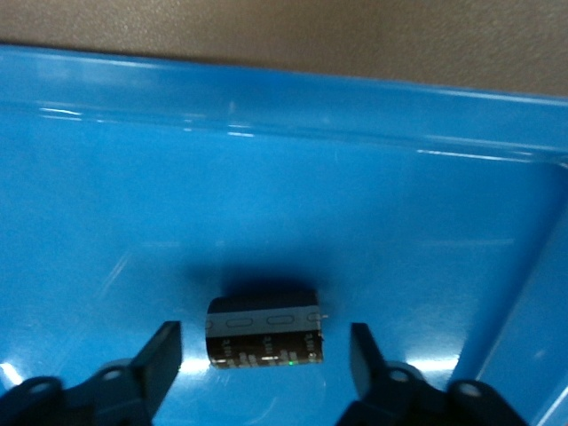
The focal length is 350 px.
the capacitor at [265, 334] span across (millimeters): 29
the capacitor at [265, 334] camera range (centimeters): 13.4
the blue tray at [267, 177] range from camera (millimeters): 131
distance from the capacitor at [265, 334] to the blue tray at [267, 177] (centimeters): 6.1
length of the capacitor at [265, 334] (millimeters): 46
